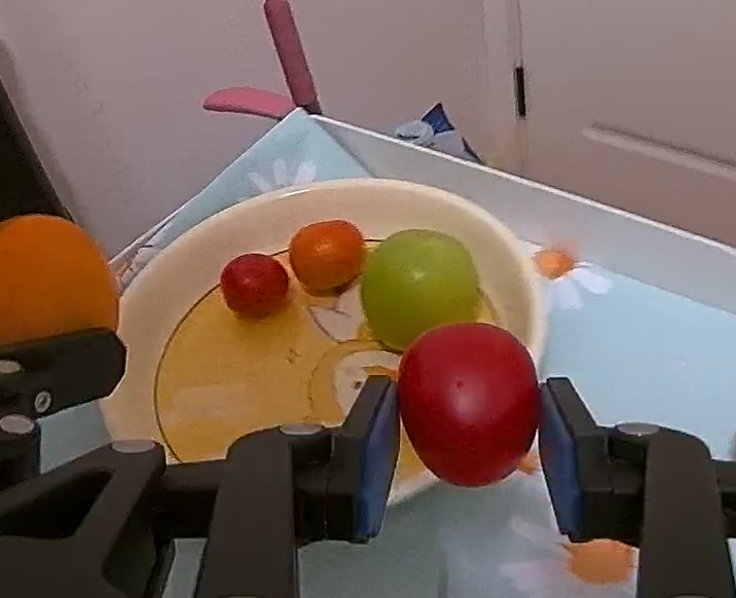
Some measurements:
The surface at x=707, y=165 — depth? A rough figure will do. 1.3 metres
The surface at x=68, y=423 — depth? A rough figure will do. 0.4 metres
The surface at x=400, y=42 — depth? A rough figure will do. 1.2 metres
